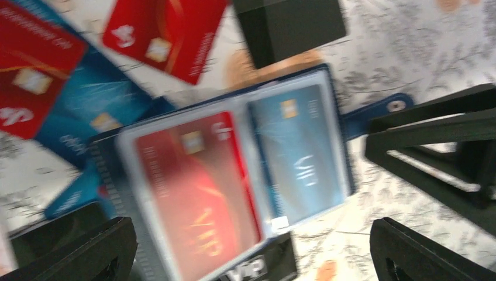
**If a sheet were pulled sideways across the picture so it covered the large red VIP card at (190, 156) before the blue VIP credit card at (290, 120), which side would it come from, left or right?**
Left.

**For a person facing the camera, which one is on their left, the large red VIP card at (190, 156) or the blue VIP credit card at (290, 120)?**
The blue VIP credit card.

